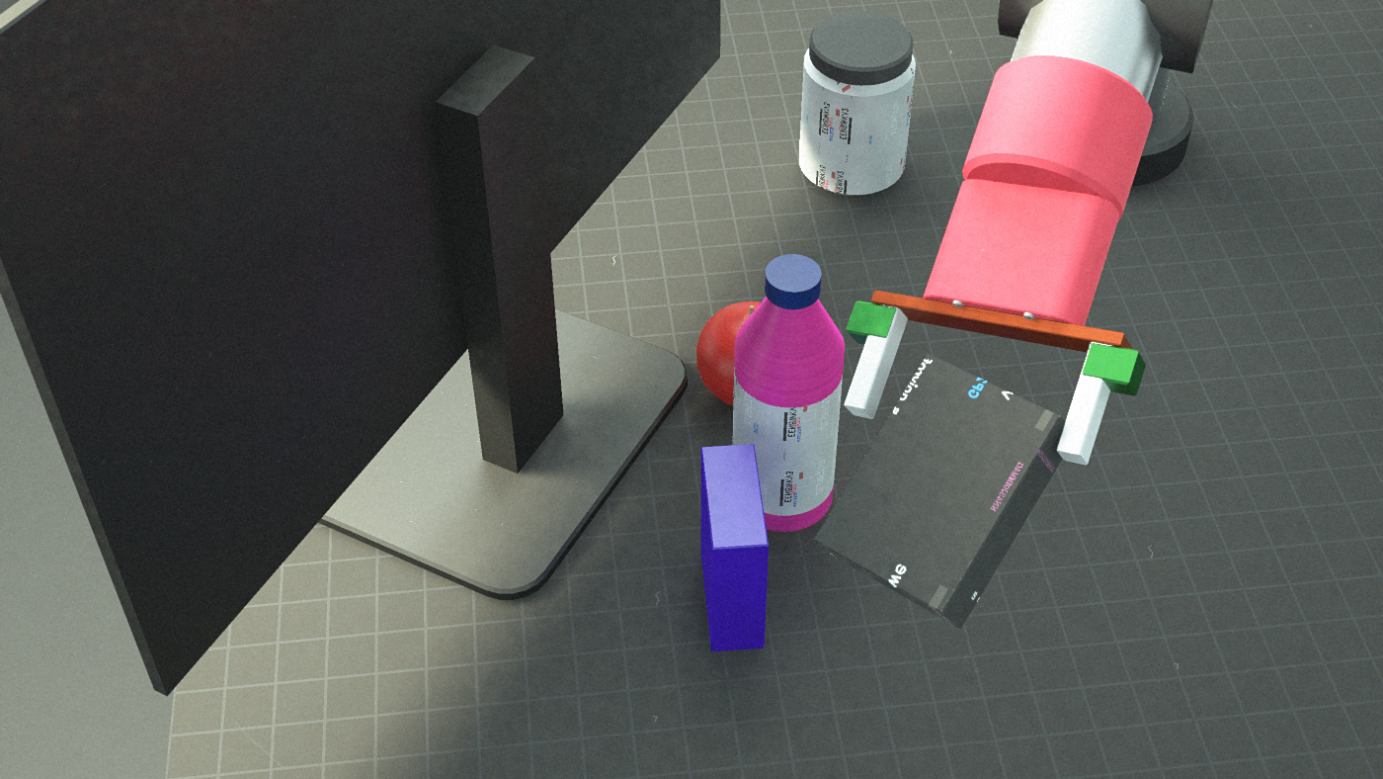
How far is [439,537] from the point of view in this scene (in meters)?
1.043

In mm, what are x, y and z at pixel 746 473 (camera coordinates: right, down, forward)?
(30, 45, 967)

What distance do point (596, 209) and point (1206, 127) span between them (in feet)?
1.516

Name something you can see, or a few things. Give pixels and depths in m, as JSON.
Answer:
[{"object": "monitor", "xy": [327, 280], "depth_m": 0.859}]

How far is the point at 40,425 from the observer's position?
7.248 feet

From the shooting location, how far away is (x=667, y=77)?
1146mm

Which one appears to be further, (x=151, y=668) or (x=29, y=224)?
(x=151, y=668)

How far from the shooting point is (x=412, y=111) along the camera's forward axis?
2.877 ft

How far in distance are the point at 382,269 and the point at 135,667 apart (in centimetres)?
120.5

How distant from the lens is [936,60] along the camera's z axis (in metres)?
1.385

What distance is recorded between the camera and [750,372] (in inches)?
38.36

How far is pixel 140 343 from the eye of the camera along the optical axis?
744 mm

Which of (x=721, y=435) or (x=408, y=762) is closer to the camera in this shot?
(x=408, y=762)

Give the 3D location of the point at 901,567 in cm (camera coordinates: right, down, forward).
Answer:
(8.9, 7.6, 75.6)

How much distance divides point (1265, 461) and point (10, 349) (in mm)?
1731

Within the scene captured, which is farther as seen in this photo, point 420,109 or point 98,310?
point 420,109

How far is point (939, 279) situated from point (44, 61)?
0.386m

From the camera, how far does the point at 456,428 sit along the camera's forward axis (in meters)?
1.103
